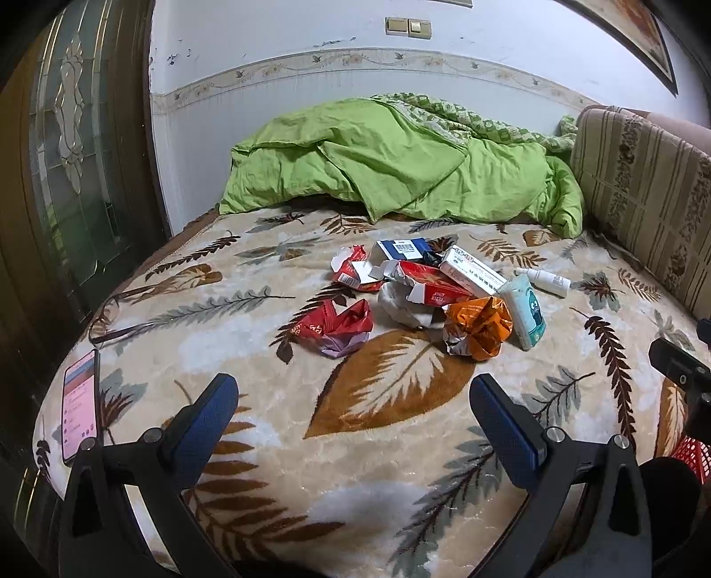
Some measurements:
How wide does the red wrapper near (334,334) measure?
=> Roughly 6.5 cm
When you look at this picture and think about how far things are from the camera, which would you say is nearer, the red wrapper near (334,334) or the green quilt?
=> The red wrapper
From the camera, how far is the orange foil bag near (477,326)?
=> Roughly 23.1 cm
